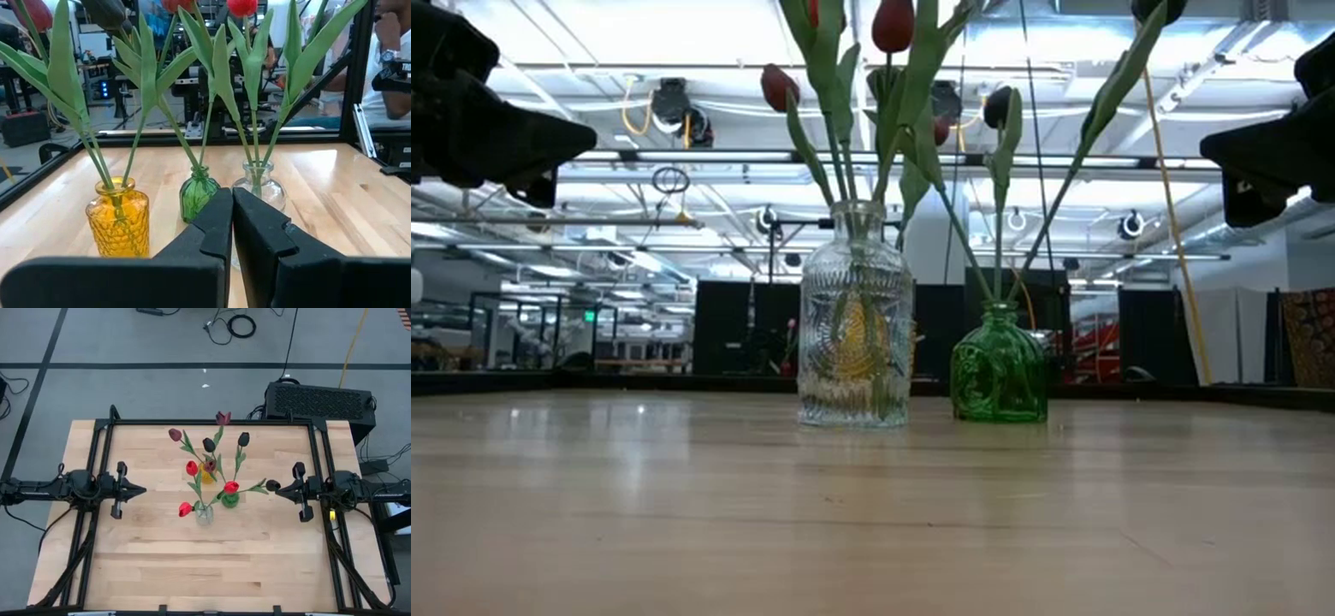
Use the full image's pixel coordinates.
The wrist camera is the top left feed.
(1) Point (409, 65) and the yellow vase at (117, 217): which of them is farther from the lens?
Solution: point (409, 65)
(2) How far is point (39, 136) from where the picture was taken (cm)? Leave out the unit.
Solution: 380.5
(3) Distance from camera: which is greater, point (159, 141) or point (200, 31)?
Solution: point (159, 141)
(4) What's the length of the vector from point (409, 65) to the yellow vase at (117, 217) (cm)? Leave out the unit.
Solution: 70.4
